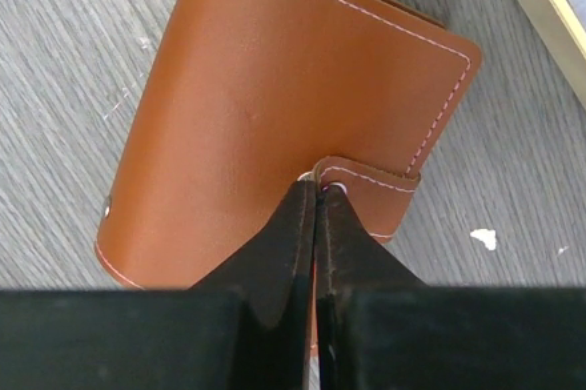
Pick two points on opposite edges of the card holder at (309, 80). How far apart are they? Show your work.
Physical span ≈ 7.6 cm
Edges: (146, 89), (405, 211)
Apparent span = √((405 - 146)² + (211 - 89)²) = 286 px
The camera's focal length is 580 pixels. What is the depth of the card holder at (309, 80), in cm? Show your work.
Depth = focal length · physical span / apparent span = 580 · 7.6 / 286 = 15.4 cm
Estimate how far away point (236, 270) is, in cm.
8.9
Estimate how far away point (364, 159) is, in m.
0.151
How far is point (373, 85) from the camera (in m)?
0.143
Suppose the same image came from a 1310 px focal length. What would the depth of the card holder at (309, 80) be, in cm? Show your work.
Depth = focal length · physical span / apparent span = 1310 · 7.6 / 286 = 34.8 cm
